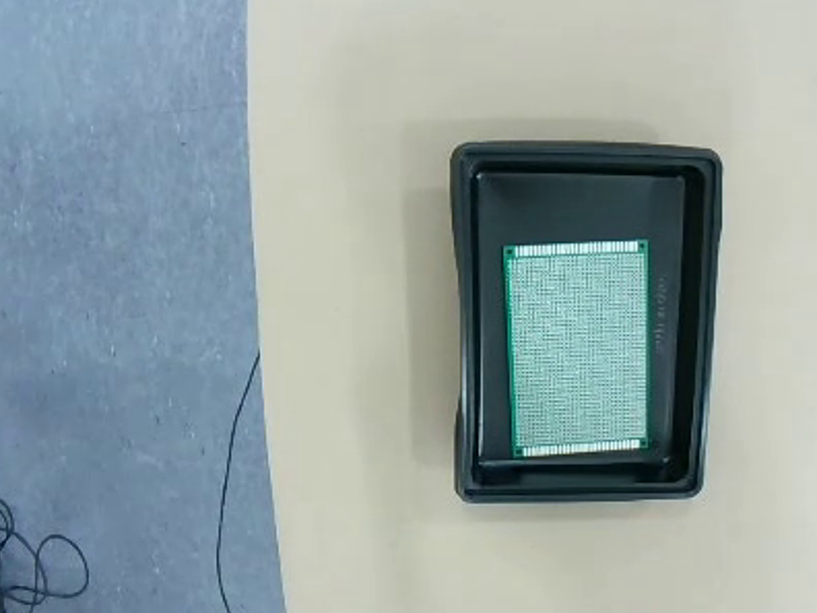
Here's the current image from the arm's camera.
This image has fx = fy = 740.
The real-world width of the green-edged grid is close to 8.0 centimeters.
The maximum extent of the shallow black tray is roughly 18.8 centimeters.
